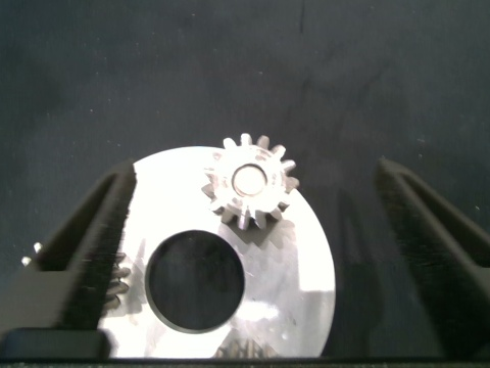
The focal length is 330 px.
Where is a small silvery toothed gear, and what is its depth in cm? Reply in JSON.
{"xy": [248, 188], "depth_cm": 13.1}
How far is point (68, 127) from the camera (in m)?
0.190
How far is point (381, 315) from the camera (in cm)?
16.0
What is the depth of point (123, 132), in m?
0.187
